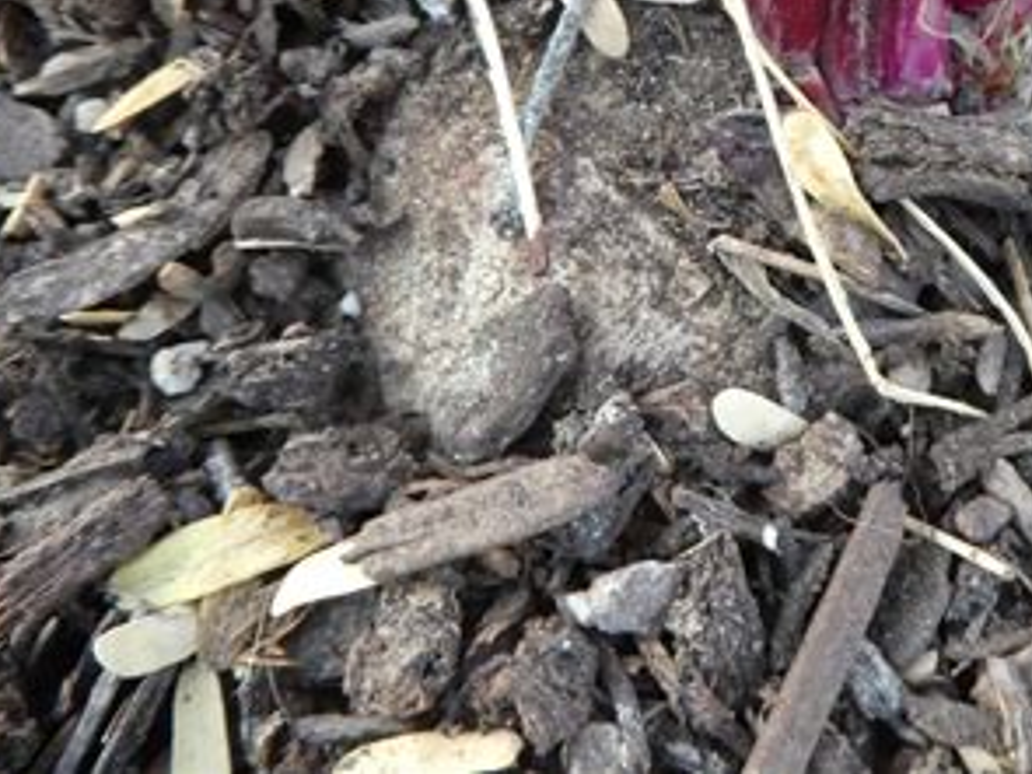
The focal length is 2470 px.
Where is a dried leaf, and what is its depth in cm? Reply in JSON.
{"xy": [218, 555], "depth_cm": 21.5}
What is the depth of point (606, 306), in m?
0.226
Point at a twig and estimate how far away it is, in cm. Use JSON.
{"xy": [764, 85], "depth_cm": 22.5}
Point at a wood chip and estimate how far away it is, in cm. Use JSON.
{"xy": [155, 89], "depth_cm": 22.9}
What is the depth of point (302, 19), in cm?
23.4
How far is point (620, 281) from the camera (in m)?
0.226
